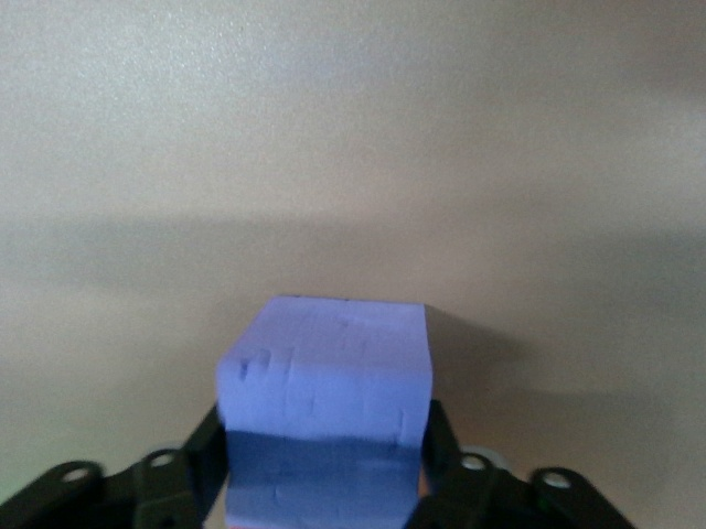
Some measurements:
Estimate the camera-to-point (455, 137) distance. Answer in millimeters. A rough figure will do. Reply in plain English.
Point (455, 137) appears at a camera distance of 154 mm.

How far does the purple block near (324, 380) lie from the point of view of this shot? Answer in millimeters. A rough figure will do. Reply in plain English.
From where the picture was taken, the purple block near (324, 380) is about 120 mm away.

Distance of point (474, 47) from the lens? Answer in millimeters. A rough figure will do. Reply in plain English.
The camera sees point (474, 47) at a depth of 145 mm.

